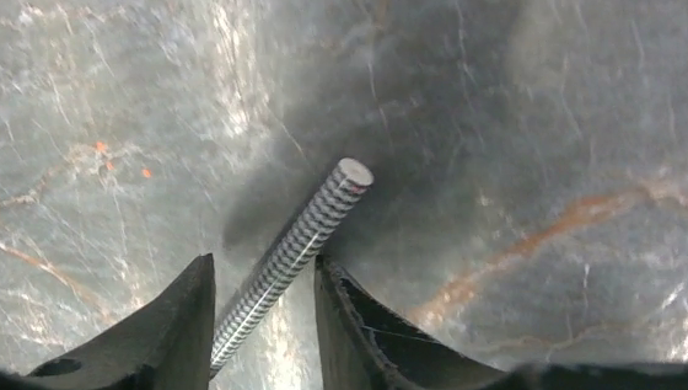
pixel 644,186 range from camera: 12.8 centimetres
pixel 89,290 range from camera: 17.3 centimetres
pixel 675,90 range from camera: 11.7 centimetres
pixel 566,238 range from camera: 13.7 centimetres
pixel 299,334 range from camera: 16.7 centimetres
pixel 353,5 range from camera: 11.6 centimetres
